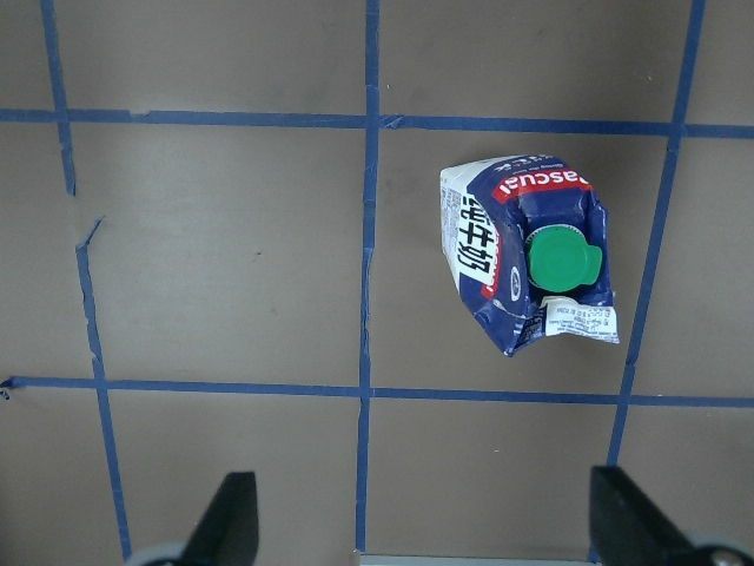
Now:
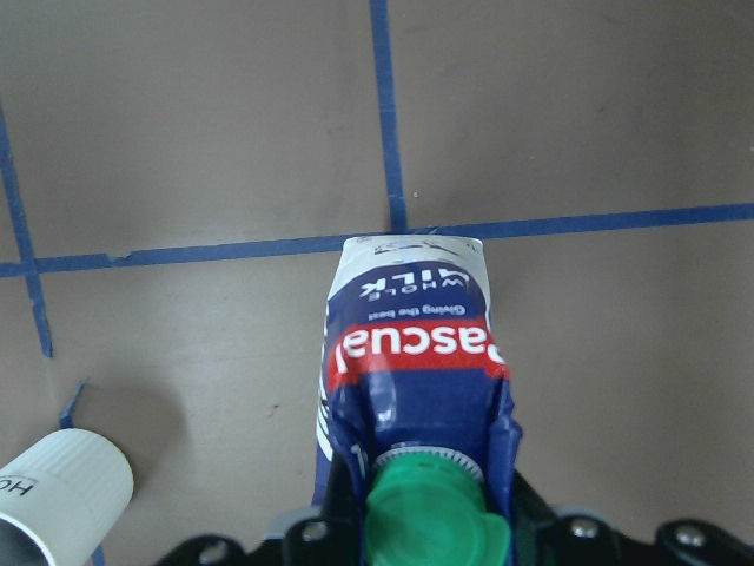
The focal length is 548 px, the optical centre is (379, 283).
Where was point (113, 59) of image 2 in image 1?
out of view
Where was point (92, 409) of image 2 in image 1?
[105, 243]
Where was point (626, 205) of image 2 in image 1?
[550, 114]
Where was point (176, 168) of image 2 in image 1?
[194, 42]
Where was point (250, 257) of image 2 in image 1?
[249, 125]
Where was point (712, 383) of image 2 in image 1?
hidden
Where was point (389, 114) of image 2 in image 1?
[373, 17]
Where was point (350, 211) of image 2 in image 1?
[334, 95]
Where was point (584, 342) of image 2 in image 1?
hidden
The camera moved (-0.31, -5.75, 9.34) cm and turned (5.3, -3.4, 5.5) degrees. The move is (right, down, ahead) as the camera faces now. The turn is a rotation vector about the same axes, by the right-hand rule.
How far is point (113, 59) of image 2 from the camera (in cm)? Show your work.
Same point in image 1: out of view, so can't triangulate
Depth ≈ 32.5 cm
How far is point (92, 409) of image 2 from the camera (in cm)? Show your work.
Same point in image 1: (105, 243)
Lens distortion: small
With the camera's turn undone = (105, 243) rotated by (-5.3, 3.4, -5.5) degrees = (144, 318)
Parallax in y = 318 − 409 = -91 px
Pixels from centre = 318 − 283 = 35 px
Depth = (focal length × move down − pixels from centre × move ahead) ÷ parallax = (548 × (-5.75) − 35 × 9.34) ÷ (-91) = (-3151 − 326.9) ÷ (-91) = -3477.9 ÷ (-91) = 38.2 cm
